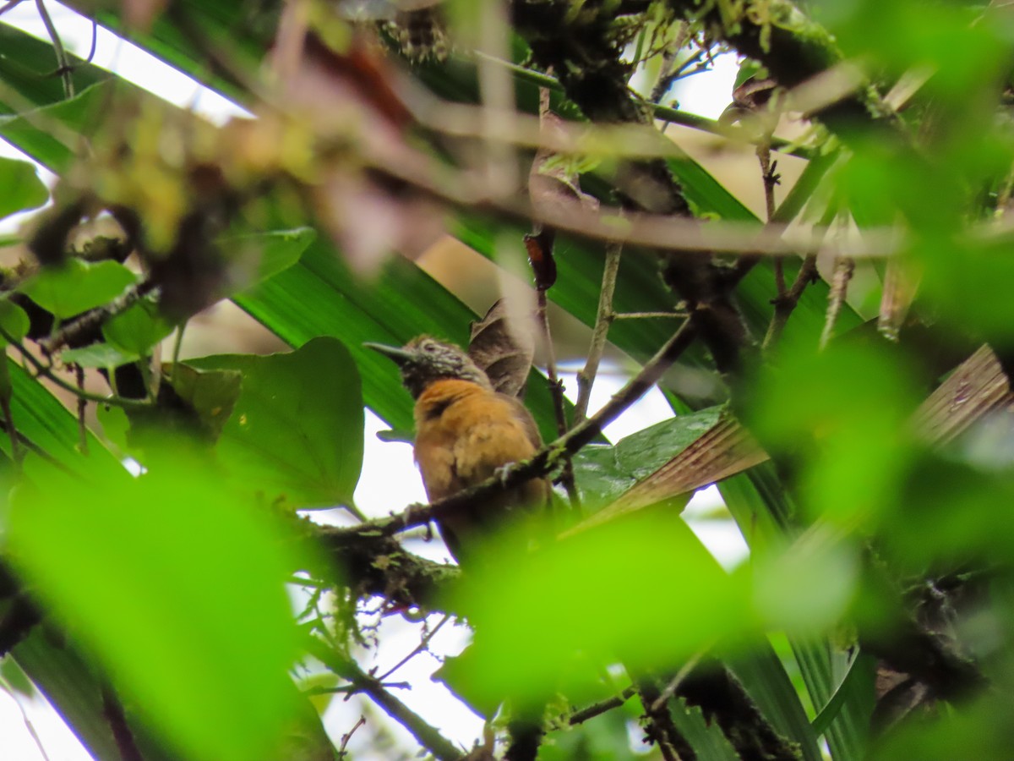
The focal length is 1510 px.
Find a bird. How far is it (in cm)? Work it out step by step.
Pixel: (466, 440)
Endpoints: (427, 336), (498, 527)
Size in the image = sqrt((498 - 427)^2 + (527 - 336)^2) = 204 px
Actual size: about 7.6 cm
Depth = focal length * actual size / size in the image = 1510 * 7.6 / 204 = 56.3 cm
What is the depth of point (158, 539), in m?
0.227
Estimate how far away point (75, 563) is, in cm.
22.3
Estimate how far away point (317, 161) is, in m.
0.261
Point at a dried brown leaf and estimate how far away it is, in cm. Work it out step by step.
Pixel: (504, 346)
Endpoints: (501, 298), (508, 395)
Size in the image = sqrt((508 - 501)^2 + (395 - 298)^2) = 97 px
Actual size: about 3.2 cm
Depth = focal length * actual size / size in the image = 1510 * 3.2 / 97 = 49.8 cm
